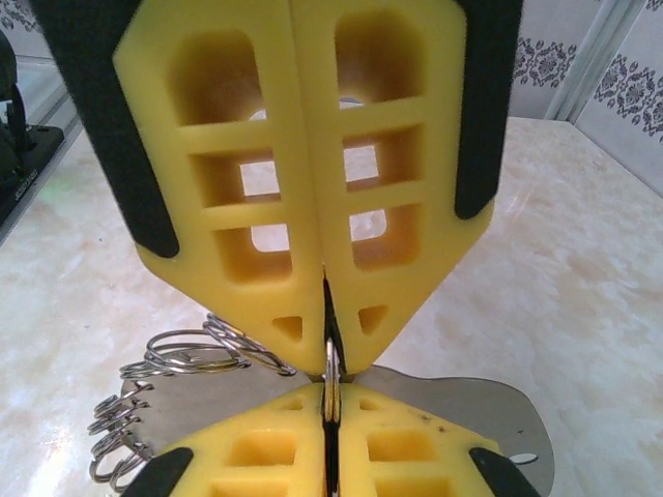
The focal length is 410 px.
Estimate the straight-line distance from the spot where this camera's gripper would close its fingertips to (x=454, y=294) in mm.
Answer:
263

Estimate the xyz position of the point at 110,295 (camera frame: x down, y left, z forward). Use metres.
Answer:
(0.030, 0.157, 0.287)

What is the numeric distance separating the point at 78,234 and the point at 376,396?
32.7 cm

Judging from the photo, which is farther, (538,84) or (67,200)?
(538,84)

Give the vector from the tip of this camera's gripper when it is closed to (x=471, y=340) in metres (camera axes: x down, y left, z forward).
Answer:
(0.030, -0.104, 0.210)

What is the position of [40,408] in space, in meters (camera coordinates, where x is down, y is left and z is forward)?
(0.087, 0.162, 0.224)

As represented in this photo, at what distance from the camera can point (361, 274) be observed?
0.062 metres

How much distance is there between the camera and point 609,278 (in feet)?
1.249

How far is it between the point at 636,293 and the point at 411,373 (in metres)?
0.248

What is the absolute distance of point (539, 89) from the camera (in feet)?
2.307

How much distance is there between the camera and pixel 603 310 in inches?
13.66

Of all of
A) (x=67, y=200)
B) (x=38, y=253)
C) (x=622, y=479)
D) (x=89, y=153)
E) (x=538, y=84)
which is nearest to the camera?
(x=622, y=479)

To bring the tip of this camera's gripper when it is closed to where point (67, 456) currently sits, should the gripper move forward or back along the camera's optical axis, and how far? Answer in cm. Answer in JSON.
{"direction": "forward", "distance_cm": 11.5}

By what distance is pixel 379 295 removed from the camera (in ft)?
0.210

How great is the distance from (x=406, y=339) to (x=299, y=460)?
24.3cm

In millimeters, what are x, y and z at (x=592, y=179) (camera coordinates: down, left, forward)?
(-96, -341, 529)

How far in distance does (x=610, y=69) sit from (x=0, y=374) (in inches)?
33.34

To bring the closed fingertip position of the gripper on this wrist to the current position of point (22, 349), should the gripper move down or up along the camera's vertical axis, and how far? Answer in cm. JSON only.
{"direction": "down", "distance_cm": 2.4}

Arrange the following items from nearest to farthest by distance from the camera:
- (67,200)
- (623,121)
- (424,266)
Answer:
1. (424,266)
2. (67,200)
3. (623,121)

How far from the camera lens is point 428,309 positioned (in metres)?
0.321

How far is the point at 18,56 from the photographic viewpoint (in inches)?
21.85

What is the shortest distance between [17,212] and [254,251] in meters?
0.366

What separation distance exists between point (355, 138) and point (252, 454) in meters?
0.057

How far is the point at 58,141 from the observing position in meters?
0.416

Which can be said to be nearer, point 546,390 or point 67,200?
point 546,390

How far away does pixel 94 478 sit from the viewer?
20.1cm
